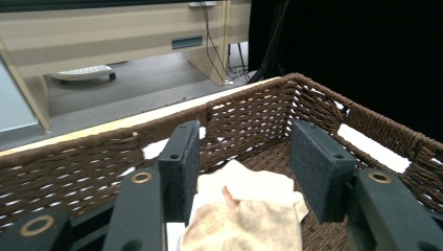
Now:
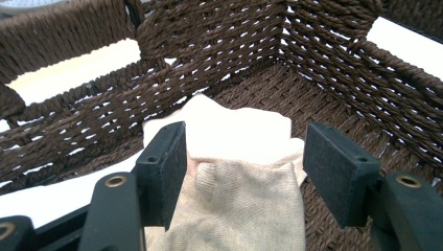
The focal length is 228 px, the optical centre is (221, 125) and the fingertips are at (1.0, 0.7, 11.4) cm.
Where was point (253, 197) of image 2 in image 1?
[272, 222]
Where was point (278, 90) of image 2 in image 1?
[284, 160]
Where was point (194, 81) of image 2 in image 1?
[231, 151]
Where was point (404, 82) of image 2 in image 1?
[361, 161]
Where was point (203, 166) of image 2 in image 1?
[243, 202]
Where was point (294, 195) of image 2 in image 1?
[295, 221]
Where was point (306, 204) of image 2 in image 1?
[304, 236]
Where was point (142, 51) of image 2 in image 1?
[207, 133]
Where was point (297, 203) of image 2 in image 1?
[297, 226]
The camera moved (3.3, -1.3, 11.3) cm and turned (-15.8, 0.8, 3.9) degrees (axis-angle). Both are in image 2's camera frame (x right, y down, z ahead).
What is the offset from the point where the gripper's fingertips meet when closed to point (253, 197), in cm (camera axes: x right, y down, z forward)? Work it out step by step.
Match in image 1: (272, 222)
Lens distortion: small
With the camera's turn undone = (272, 222) rotated by (15.8, -0.8, -3.9) degrees = (269, 151)
Parallax in y = 151 - 197 = -46 px
Pixels from centre = 151 - 125 = 26 px
Depth = (focal length * move down - pixels from centre * move ahead) / parallax = (228 * (-1.3) - 26 * 11.3) / (-46) = (-296.4 - 293.8) / (-46) = -590.2 / (-46) = 12.8 cm
Right of the camera = (x - centre x) * depth / focal length = (253 - 221) * 12.8 / 228 = 1.8 cm
Down from the camera = (y - centre y) * depth / focal length = (197 - 125) * 12.8 / 228 = 4.0 cm
Offset = (right, down, depth) - fingertips = (1.8, 4.0, 12.8) - (1.0, 0.7, 11.4) = (0.8, 3.3, 1.4) cm
Would closing now pinch that exact spot? no
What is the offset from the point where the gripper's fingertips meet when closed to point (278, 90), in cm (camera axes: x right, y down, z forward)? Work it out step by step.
Match in image 1: (284, 160)
Lens distortion: small
With the camera's turn undone = (284, 160) rotated by (15.8, -0.8, -3.9) degrees = (281, 92)
Parallax in x = 281 - 278 = 3 px, too small to triangulate
Depth: about 23.2 cm
Right of the camera = (x - centre x) * depth / focal length = (278 - 221) * 23.2 / 228 = 5.8 cm
Down from the camera = (y - centre y) * depth / focal length = (90 - 125) * 23.2 / 228 = -3.6 cm
Offset = (right, down, depth) - fingertips = (5.8, -3.6, 23.2) - (1.0, 0.7, 11.4) = (4.8, -4.3, 11.8) cm
Would closing now pinch that exact spot? no
